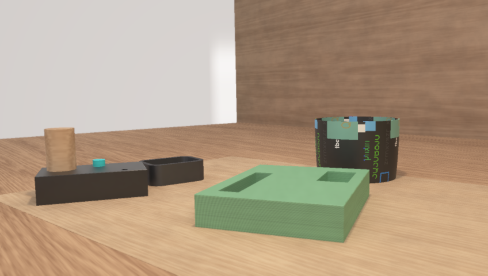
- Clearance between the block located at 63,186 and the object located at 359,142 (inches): 9
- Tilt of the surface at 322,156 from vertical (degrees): 3
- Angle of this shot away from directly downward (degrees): 84
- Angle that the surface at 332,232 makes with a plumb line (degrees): 0
